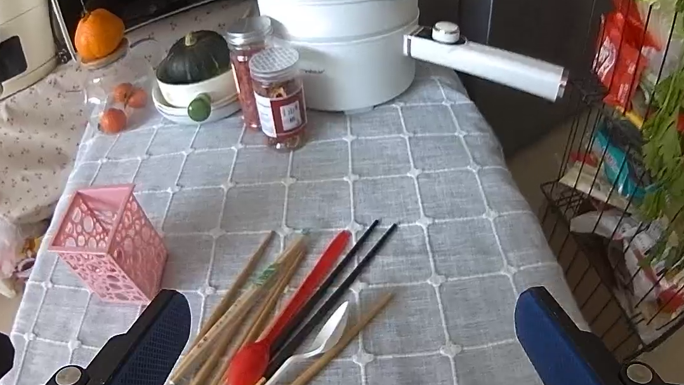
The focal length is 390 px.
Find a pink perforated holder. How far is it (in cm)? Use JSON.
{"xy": [120, 276], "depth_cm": 29.1}
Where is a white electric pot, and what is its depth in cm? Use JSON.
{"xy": [346, 9], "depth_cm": 41.3}
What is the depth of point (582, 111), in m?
1.01
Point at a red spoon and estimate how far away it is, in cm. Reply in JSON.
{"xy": [247, 367], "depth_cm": 27.5}
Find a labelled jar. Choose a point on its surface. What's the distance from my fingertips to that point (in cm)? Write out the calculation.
Where the fingertips would meet: pixel (357, 287), depth ≈ 12.9 cm
Labelled jar: pixel (279, 95), depth ≈ 43.1 cm
Forward = object depth - fingertip depth = 43.1 - 12.9 = 30.2 cm
Right of the fingertips ≈ -8.6 cm
Down from the fingertips ≈ -13.2 cm
Total distance = sqrt(forward^2 + right^2 + down^2) = sqrt(30.2^2 + (-8.6)^2 + (-13.2)^2) = 34.1 cm
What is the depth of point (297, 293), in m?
0.34
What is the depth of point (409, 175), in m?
0.44
